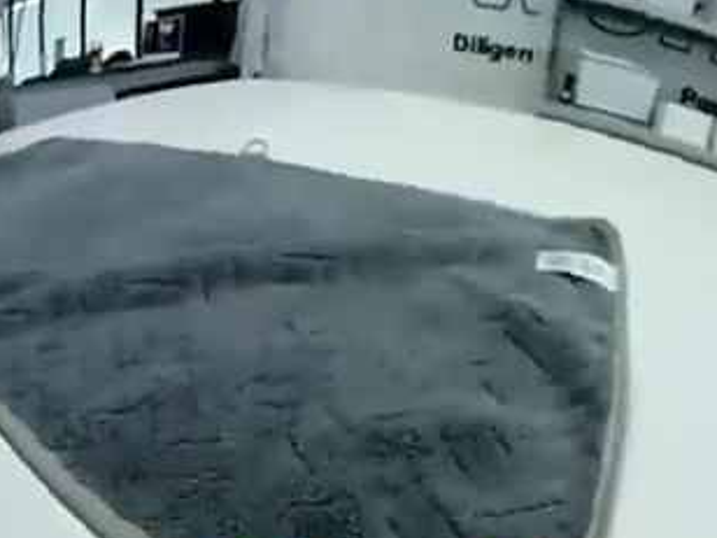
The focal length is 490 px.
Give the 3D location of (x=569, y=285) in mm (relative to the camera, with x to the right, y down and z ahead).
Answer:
(116, 7, 255)

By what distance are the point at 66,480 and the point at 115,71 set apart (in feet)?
8.586

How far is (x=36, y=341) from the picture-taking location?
7.33 inches

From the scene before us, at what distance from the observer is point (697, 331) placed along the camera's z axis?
0.238 meters

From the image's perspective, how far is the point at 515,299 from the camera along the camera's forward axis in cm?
23.4

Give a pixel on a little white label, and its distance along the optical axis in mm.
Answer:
(576, 269), 272 mm

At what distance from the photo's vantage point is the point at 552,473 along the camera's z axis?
139 mm

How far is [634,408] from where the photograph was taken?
0.177 meters

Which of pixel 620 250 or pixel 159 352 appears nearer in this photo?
pixel 159 352

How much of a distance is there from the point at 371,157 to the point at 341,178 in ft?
0.372

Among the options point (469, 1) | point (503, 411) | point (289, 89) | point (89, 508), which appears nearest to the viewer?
point (89, 508)

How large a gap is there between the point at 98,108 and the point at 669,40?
2.593 metres

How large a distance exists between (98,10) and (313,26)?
3139mm

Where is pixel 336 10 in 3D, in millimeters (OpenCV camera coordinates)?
(-143, -1578, 2704)

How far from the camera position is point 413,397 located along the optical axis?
0.172 meters

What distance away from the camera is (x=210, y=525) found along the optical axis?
12.0 cm

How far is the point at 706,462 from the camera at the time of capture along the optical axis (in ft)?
0.487
